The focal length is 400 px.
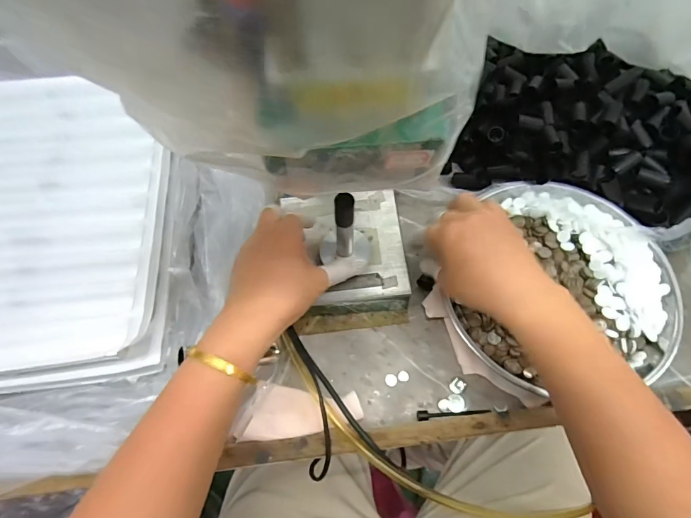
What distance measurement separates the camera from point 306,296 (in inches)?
12.43

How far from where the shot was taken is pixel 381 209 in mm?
424

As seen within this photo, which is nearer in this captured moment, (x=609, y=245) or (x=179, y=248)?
(x=179, y=248)

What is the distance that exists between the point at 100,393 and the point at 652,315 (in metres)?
0.529

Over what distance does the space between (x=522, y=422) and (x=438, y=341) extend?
0.338 feet

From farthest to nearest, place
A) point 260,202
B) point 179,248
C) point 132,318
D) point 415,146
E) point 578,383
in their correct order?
point 260,202 → point 179,248 → point 132,318 → point 578,383 → point 415,146

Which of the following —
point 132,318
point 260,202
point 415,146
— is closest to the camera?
point 415,146

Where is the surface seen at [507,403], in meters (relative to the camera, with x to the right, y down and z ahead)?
(0.157, 0.140, 0.387)

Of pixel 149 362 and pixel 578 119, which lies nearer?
pixel 149 362

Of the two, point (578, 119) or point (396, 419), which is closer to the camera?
point (396, 419)

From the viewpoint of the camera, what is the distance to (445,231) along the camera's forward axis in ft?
1.048

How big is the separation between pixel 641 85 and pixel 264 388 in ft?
1.697

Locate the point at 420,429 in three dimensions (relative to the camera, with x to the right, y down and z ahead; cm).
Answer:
(6.7, 15.3, 35.8)

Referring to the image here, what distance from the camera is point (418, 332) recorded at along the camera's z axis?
0.418 meters

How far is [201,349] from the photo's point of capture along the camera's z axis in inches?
11.34

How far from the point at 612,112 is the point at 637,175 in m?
0.074

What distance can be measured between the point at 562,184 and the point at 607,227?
0.213 ft

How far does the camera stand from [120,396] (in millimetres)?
369

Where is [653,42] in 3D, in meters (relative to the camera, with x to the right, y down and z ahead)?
(0.262, -0.184, 0.340)

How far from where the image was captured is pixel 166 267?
1.227ft

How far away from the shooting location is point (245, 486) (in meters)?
0.457

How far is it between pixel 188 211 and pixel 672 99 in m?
0.527

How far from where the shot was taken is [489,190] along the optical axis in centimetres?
44.2
